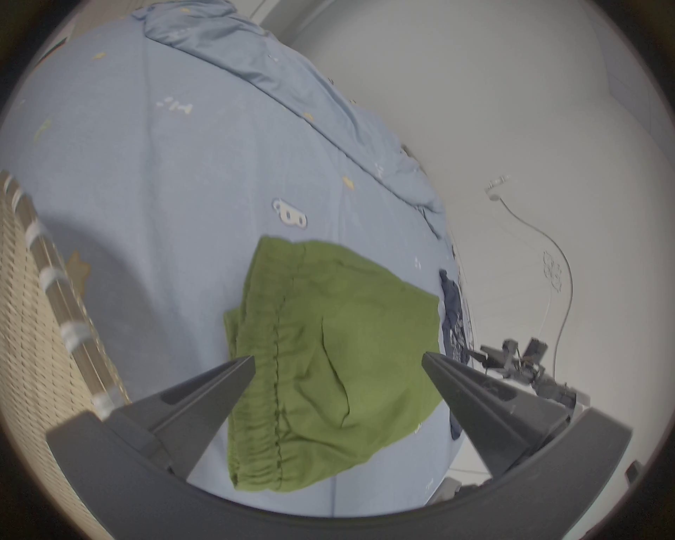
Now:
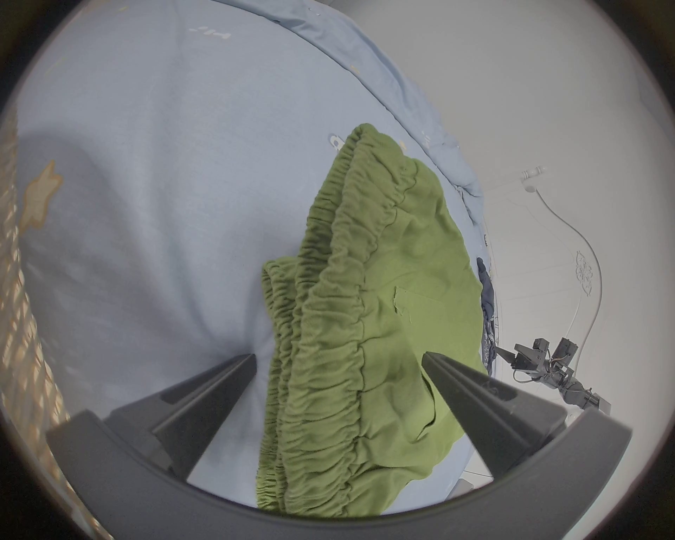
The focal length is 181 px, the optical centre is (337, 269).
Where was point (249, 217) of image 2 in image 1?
[214, 283]
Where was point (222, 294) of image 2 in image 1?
[202, 332]
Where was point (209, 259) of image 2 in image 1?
[193, 313]
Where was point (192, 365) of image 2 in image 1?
[187, 373]
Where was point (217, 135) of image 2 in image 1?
[188, 225]
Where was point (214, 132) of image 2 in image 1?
[185, 223]
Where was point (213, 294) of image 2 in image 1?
[197, 333]
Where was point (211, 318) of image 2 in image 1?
[197, 346]
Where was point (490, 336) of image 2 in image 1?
[460, 341]
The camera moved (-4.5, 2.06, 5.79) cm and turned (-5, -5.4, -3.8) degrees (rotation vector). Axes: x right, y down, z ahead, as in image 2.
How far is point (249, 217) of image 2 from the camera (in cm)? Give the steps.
In image 1: (214, 283)
Lens distortion: too large to triangulate
Depth by eye: about 8.8 cm
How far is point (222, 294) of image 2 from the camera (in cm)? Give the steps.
In image 1: (202, 332)
Lens distortion: too large to triangulate
Depth by eye: about 7.3 cm
